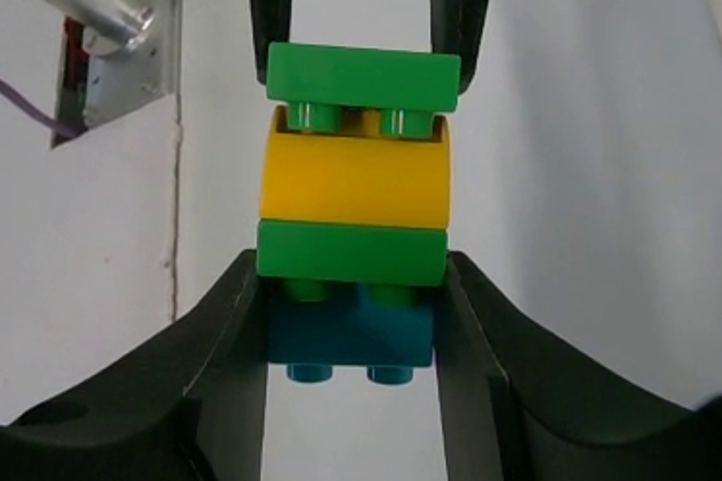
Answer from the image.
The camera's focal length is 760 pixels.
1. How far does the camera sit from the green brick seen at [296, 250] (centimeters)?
12.6 centimeters.
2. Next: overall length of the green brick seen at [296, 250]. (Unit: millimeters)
31 millimeters.
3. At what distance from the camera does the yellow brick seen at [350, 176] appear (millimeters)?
126 millimeters.
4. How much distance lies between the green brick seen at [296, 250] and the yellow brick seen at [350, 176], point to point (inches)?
0.6 inches.
